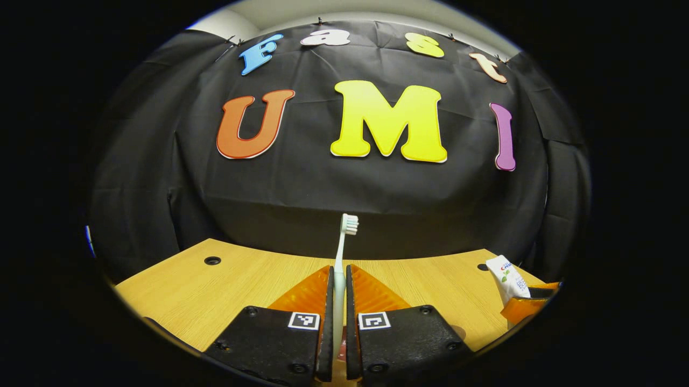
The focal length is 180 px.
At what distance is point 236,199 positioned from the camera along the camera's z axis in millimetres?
461

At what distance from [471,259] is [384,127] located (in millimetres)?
550

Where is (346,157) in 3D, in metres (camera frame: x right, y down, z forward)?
(0.010, -0.125, 0.457)

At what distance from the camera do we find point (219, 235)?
0.495 m

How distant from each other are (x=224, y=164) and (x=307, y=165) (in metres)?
0.292

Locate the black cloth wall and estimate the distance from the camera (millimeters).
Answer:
(301,188), 461 millimeters

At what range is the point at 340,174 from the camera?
459 mm

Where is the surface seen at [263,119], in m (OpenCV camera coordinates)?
(-0.253, -0.286, 0.454)

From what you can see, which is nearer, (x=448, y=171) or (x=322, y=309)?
(x=322, y=309)

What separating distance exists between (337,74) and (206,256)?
2.488 ft

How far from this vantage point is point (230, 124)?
1.479ft

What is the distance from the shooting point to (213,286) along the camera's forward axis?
0.784 feet

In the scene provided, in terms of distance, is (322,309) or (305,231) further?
(305,231)

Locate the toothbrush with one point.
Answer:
(341, 252)

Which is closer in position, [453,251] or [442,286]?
[442,286]

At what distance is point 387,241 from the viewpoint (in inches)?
18.60

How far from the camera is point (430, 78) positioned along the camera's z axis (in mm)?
400

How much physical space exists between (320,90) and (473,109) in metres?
0.536

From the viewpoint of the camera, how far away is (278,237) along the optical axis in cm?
47.7
